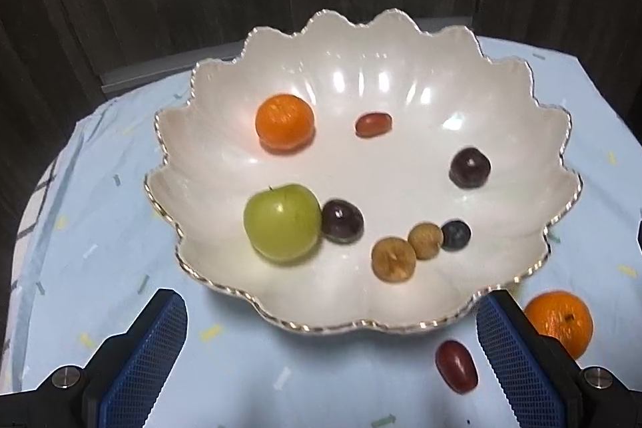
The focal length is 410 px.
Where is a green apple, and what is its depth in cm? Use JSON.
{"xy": [282, 222], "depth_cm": 23.5}
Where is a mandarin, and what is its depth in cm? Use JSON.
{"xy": [284, 121], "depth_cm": 30.3}
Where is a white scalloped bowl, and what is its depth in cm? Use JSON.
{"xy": [503, 130], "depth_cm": 29.4}
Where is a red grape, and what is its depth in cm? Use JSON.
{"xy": [455, 366], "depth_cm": 20.4}
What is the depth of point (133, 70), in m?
0.54
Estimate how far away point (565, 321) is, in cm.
19.0
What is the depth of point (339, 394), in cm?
21.1
